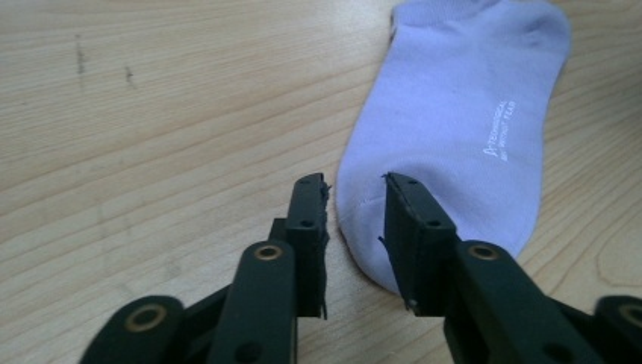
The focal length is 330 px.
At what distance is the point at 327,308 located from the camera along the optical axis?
115 mm

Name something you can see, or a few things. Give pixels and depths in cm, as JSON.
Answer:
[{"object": "desk", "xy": [152, 114], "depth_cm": 14.9}]

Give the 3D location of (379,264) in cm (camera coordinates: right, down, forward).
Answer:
(1.8, 2.5, 10.1)

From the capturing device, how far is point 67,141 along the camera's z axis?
140mm

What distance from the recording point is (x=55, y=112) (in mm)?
147

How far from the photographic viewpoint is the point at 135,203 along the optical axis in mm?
129

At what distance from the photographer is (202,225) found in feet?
0.415

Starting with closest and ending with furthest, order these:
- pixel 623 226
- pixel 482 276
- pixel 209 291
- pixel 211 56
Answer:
pixel 482 276, pixel 209 291, pixel 623 226, pixel 211 56

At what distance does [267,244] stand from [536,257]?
0.365 feet

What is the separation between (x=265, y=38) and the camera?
17.6 centimetres

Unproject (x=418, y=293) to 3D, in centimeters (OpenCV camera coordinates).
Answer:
(2.3, 2.6, 7.8)

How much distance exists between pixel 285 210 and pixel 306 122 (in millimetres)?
45

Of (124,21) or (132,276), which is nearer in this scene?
(132,276)

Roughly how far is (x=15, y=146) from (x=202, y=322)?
135 mm

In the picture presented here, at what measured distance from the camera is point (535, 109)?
157mm

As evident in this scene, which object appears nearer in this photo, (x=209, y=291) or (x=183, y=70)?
(x=209, y=291)

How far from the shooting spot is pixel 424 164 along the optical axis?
12.6 centimetres

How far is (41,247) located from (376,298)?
123mm
